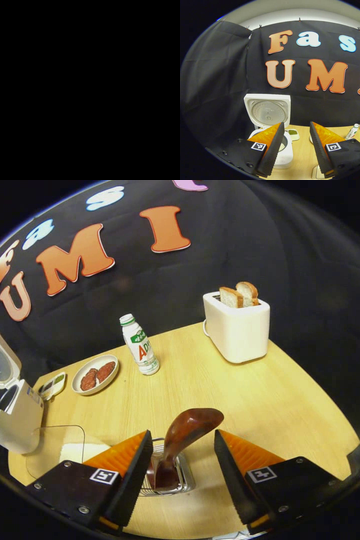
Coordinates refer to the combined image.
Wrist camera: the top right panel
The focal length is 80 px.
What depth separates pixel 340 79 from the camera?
46.2 cm

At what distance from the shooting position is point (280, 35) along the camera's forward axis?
739mm

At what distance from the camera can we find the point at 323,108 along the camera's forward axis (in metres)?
0.584

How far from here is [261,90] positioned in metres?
0.980

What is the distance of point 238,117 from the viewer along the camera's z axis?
2.956 ft

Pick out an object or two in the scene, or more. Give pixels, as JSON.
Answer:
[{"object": "white rice cooker", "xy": [287, 155]}]

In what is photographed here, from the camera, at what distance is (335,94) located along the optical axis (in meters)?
0.510

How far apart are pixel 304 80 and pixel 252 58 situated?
2.476 feet

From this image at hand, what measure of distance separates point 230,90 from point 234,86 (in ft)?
0.222

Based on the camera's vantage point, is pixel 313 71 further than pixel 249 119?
No

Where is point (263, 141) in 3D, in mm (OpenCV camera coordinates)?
(-15, 78, 89)

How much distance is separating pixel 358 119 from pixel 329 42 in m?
0.948

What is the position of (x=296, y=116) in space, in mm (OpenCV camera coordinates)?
(257, 311, 748)

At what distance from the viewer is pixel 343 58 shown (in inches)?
16.61

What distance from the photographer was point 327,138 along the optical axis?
0.066 m

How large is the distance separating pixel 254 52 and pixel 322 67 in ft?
2.777

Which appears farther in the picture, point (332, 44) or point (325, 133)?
point (332, 44)

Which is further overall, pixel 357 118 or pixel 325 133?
pixel 357 118
